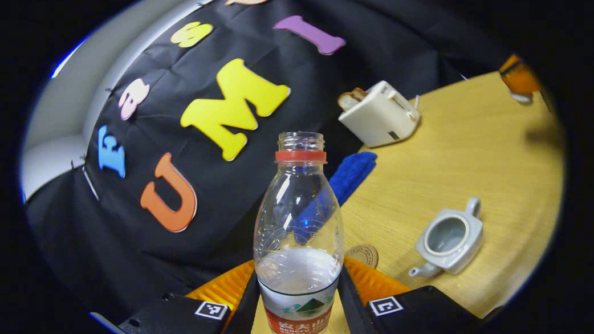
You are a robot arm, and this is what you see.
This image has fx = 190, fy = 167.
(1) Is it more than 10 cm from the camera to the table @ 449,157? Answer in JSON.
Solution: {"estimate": true}
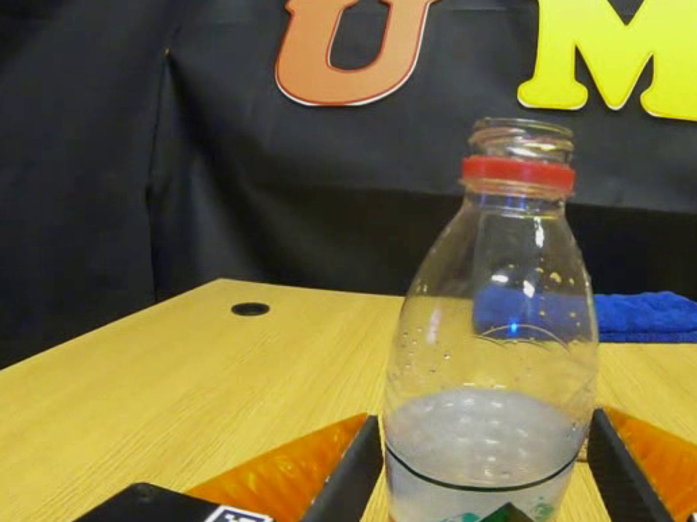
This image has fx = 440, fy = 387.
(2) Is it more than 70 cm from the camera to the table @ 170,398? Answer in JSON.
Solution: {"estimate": false}
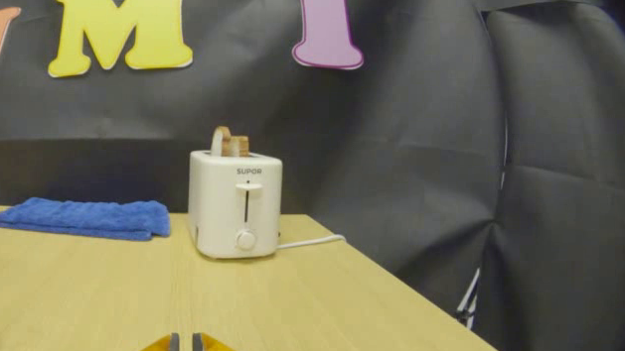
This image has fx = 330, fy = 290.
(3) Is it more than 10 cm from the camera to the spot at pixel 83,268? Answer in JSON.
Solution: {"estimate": true}
